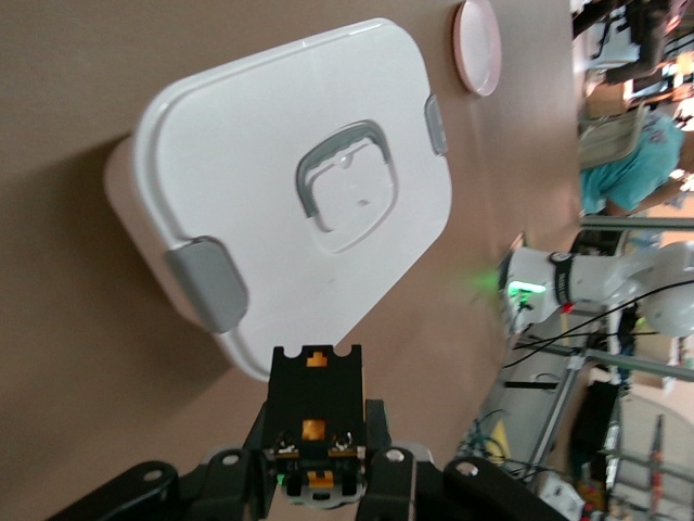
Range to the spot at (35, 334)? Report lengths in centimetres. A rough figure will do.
33 cm

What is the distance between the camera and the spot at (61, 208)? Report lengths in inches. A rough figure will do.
13 in

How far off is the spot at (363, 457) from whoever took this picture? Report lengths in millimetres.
120 mm

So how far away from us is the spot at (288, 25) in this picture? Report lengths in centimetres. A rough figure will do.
49 cm

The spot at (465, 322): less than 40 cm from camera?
No

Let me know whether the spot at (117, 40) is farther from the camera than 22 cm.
Yes

